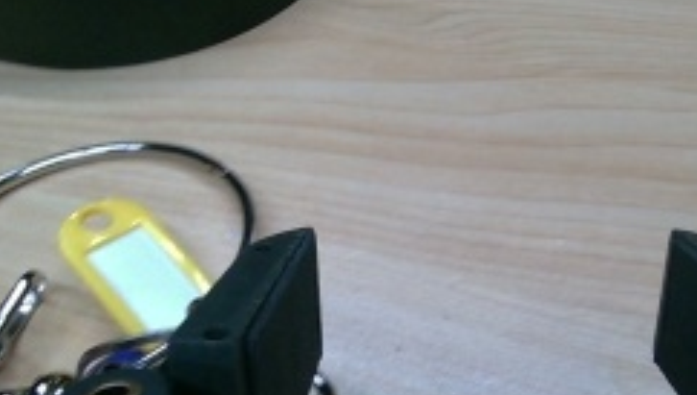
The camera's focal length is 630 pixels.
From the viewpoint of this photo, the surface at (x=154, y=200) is 17.7 cm away.
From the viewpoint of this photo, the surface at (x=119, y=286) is 14.6 cm away.
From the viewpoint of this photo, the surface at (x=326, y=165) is 17.9 cm away.
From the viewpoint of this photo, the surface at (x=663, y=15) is 21.1 cm away.
